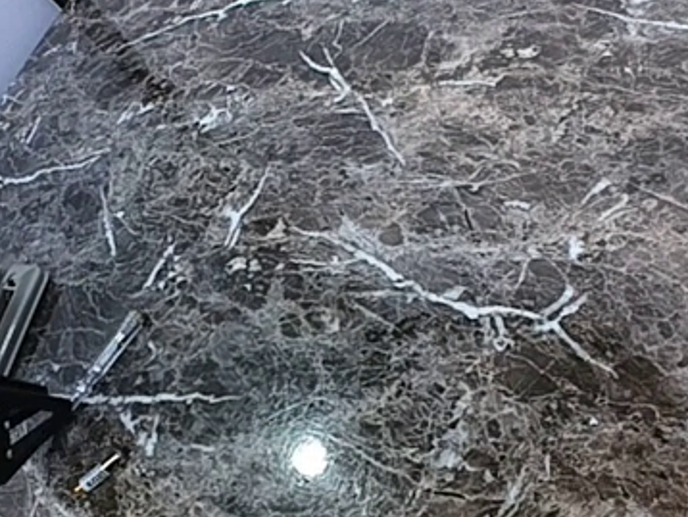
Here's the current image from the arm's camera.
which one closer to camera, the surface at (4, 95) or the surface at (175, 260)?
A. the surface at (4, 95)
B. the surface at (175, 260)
B.
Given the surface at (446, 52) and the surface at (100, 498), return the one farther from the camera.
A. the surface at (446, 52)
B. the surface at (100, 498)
A.
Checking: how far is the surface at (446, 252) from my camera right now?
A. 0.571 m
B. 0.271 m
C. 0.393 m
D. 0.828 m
C.
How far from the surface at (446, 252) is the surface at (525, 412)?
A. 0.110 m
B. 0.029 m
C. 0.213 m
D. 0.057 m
A.
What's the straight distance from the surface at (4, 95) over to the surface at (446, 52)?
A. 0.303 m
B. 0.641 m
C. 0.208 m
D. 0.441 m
B.
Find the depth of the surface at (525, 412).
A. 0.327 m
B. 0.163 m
A.
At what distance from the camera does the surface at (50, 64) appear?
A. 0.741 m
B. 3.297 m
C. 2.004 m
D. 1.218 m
A.
